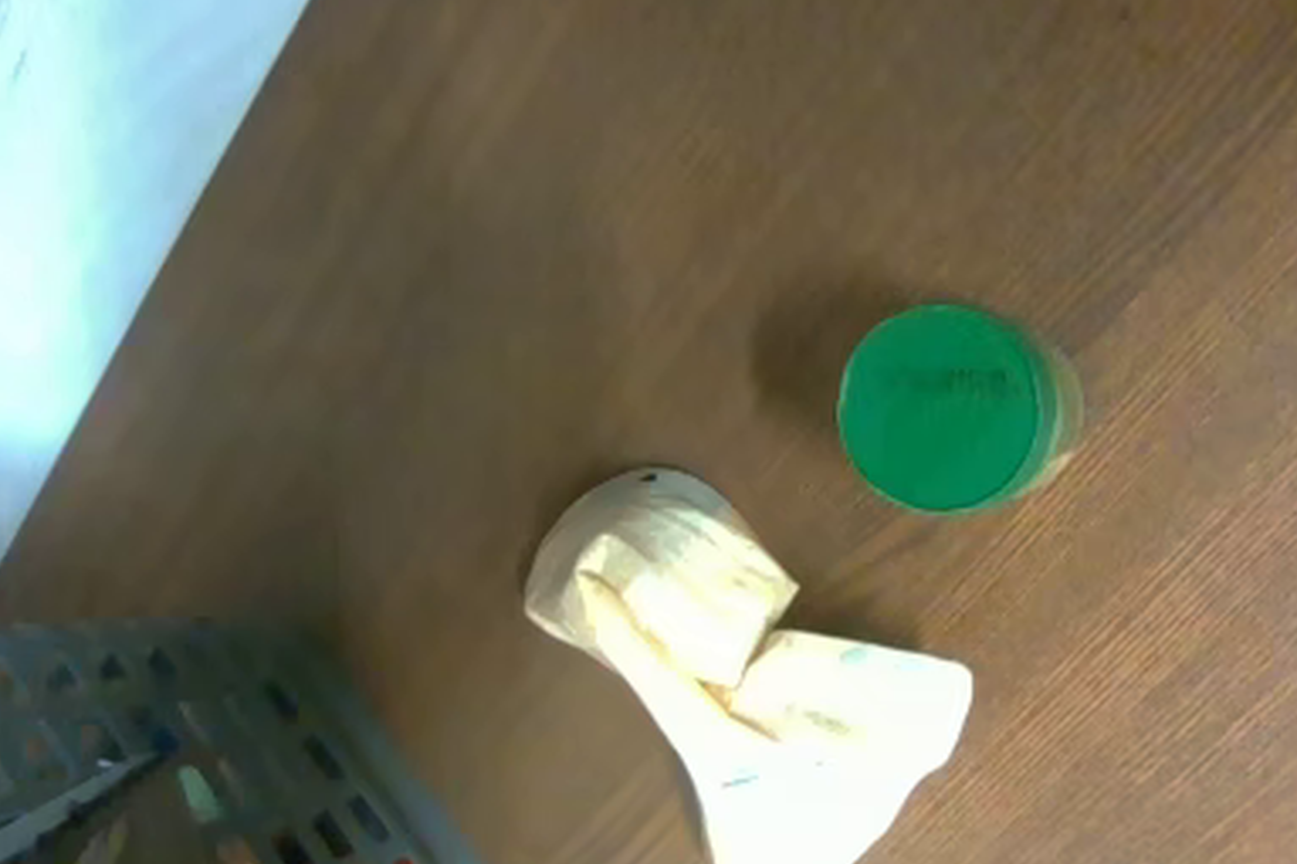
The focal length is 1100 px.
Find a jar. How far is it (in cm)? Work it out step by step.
Position in the image: (953, 411)
Edges: (960, 306), (960, 513)
Size in pixels = 513 - 306 = 207 px
Real size ~ 6.4 cm
Depth = focal length * real size / size in pixels = 1100 * 6.4 / 207 = 34.0 cm
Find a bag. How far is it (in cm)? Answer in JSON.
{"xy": [760, 716], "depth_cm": 39.8}
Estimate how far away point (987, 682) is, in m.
0.424
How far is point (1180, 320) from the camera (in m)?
0.395
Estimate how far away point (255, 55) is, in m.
0.568
